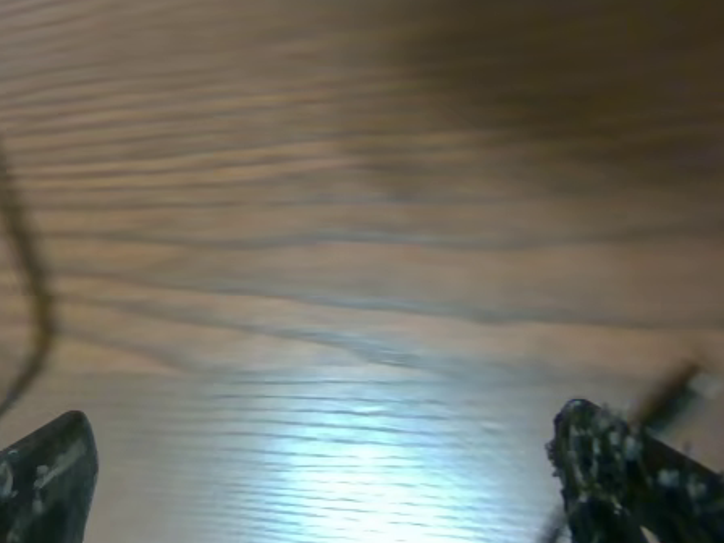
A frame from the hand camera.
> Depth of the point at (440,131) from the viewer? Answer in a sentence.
I'd estimate 0.188 meters.
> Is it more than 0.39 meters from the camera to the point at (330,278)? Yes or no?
no
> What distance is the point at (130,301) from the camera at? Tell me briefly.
0.216 meters from the camera.
